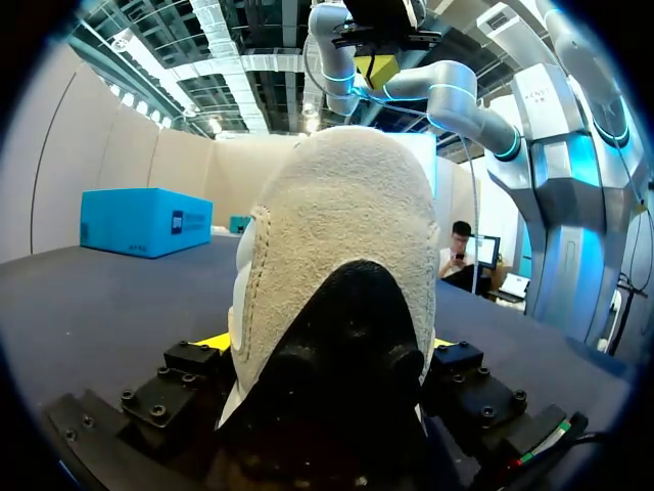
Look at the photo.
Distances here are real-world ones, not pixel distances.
1. Compute the norm of the vector from the point at x=414, y=194 to the point at x=455, y=315. Reply in plain English.
Around 245 mm, point to point.
2. Seen from the camera, which is farther off, the point at x=414, y=194 or the point at x=455, y=315? Reply in plain English.
The point at x=455, y=315 is further away.
3. Is the point at x=282, y=94 in excess of 7700 mm from the lens? Write 1 for yes and 0 for no.
0
4. how far the point at x=282, y=94 from the point at x=280, y=118
Reply in plain English.
About 665 mm.
5. Depth of the point at x=445, y=108 from the viewer? Reply in plain English.
350 mm, roughly.
6. How far away from the viewer does the point at x=372, y=276 sit? Reply in plain English.
It's roughly 61 mm from the lens.
7. Where along the depth axis is the point at x=280, y=118, counting from the camera? Reply in plain English.
4506 mm from the camera.
